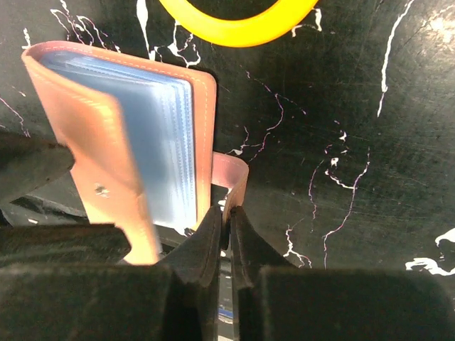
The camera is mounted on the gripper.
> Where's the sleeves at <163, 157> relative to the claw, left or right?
left
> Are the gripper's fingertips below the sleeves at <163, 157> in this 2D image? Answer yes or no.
yes
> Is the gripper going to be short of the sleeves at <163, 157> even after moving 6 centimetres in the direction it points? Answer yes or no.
no
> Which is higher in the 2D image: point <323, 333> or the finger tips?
the finger tips
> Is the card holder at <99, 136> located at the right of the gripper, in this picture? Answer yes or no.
no
